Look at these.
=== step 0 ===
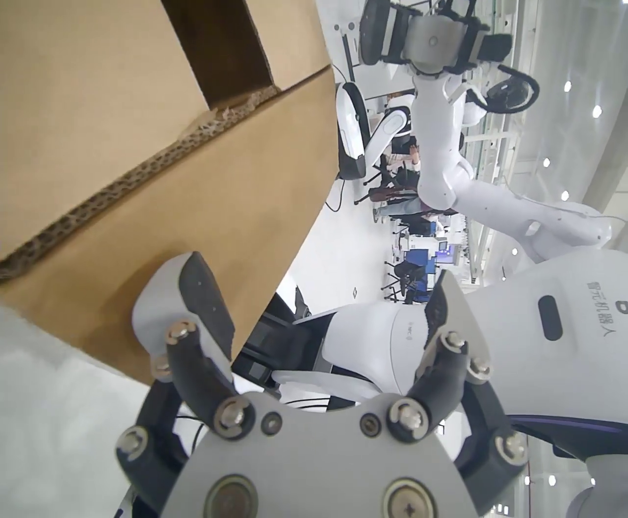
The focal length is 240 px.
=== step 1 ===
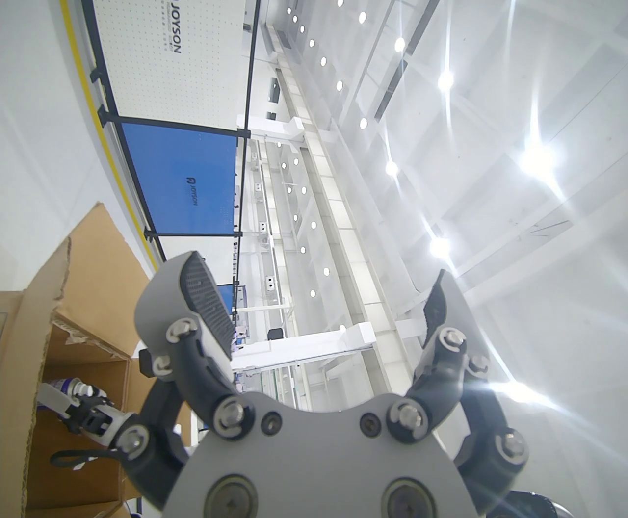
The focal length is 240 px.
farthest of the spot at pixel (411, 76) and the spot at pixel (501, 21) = spot at pixel (411, 76)
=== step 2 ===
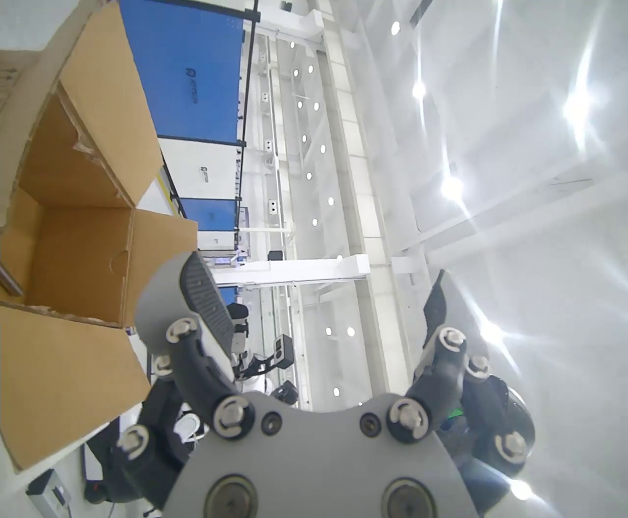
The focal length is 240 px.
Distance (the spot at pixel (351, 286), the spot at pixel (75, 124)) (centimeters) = 600
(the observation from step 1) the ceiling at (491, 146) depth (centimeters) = 335
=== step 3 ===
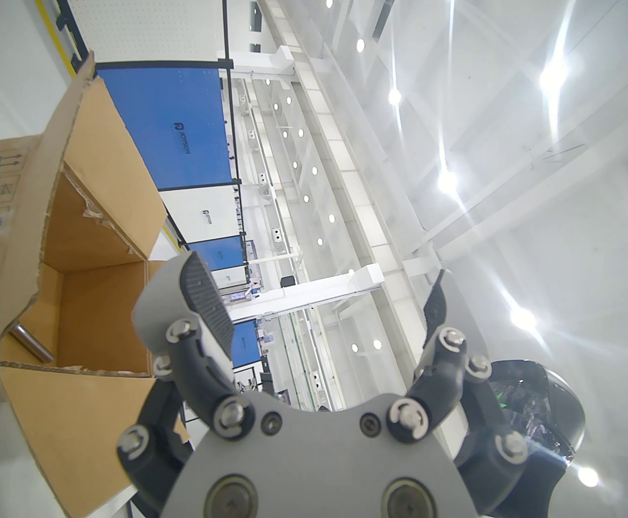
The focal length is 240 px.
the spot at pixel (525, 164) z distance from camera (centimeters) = 318
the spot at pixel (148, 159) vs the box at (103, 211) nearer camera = box at (103, 211)
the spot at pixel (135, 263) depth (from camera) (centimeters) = 47
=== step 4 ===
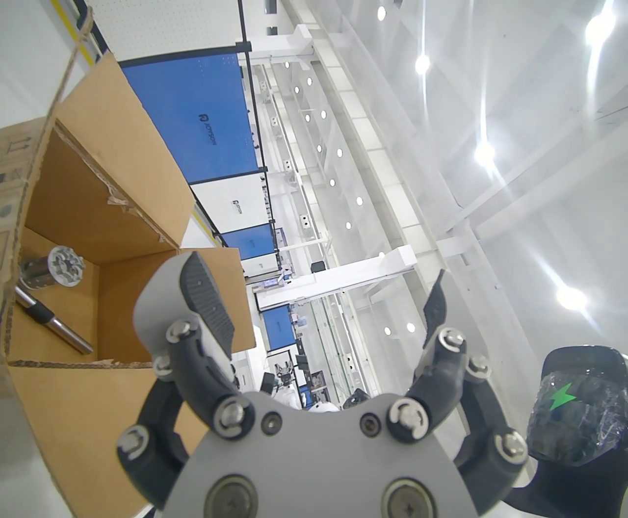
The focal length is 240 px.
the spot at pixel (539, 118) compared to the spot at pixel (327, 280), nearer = spot at pixel (539, 118)
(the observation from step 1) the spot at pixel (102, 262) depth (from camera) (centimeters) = 29
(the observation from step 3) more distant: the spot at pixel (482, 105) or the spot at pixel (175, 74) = spot at pixel (482, 105)
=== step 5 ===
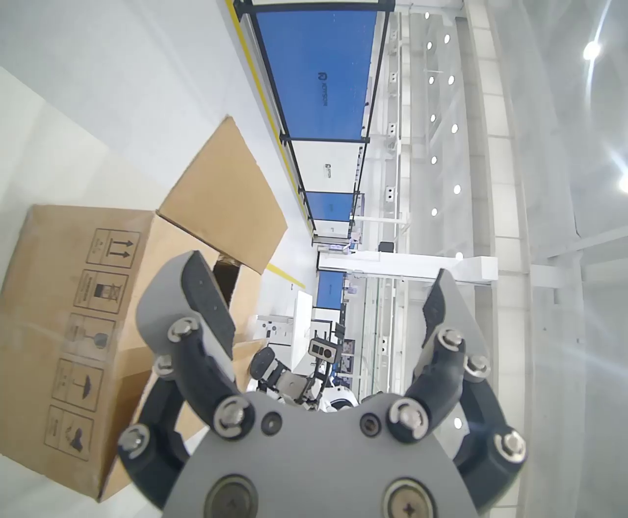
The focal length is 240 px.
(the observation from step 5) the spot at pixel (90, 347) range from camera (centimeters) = 18
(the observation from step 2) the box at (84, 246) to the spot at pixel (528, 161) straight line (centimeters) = 449
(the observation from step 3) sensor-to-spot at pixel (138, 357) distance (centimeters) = 40
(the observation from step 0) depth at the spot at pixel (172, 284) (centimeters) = 9
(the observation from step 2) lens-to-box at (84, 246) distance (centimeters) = 40
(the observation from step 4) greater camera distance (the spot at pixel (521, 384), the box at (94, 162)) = spot at pixel (521, 384)
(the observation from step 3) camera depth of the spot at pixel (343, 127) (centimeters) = 594
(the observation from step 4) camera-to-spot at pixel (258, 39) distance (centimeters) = 559
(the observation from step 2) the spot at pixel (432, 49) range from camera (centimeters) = 405
